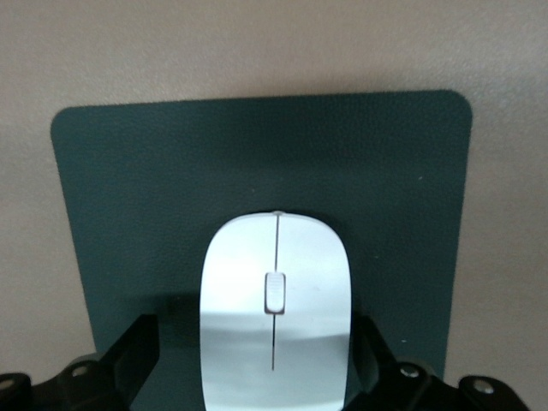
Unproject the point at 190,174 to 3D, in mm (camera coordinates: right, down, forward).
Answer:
(-34, -14, 132)

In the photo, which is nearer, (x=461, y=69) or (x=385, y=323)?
(x=461, y=69)

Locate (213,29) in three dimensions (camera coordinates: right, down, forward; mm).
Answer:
(-23, -65, 120)

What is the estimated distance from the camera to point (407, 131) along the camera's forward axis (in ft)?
0.415

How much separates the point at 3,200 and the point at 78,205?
32 millimetres

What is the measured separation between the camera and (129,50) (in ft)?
0.401

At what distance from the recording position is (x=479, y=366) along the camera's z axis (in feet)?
0.499

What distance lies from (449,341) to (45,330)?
186 mm

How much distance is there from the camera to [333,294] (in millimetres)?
121

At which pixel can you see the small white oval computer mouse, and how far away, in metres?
(274, 312), 0.122 metres

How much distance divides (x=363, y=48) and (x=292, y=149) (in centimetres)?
4.5

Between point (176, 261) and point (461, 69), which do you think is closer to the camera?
point (461, 69)

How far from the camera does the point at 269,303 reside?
12.2 centimetres

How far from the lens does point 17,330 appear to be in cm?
15.4

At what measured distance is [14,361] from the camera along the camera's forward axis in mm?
158

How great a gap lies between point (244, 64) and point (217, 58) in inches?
0.40

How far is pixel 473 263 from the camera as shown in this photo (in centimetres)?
14.0

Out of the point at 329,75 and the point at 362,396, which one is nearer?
the point at 362,396
